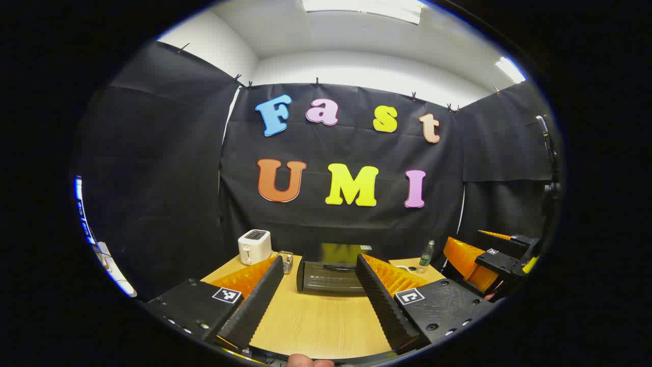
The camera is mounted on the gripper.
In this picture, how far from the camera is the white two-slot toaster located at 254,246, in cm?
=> Approximately 62.7cm
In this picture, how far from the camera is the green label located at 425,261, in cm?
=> Approximately 58.8cm
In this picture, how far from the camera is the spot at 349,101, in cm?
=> Approximately 96.4cm
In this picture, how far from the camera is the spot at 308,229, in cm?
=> Approximately 93.5cm
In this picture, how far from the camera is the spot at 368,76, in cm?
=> Approximately 97.5cm
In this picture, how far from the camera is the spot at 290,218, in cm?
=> Approximately 93.3cm
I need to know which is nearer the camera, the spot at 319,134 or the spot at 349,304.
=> The spot at 349,304
